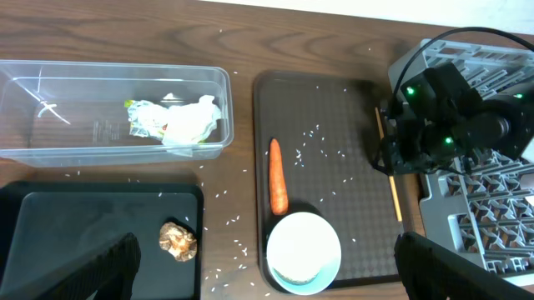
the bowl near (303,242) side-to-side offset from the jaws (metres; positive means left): -0.06
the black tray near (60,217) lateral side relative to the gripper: left
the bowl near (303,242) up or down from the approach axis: down
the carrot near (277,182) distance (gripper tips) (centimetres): 37
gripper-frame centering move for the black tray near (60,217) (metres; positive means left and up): (0.31, -0.19)
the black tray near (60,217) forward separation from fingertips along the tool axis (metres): 0.24
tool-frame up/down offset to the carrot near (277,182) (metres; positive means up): -0.18
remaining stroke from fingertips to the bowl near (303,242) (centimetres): 26
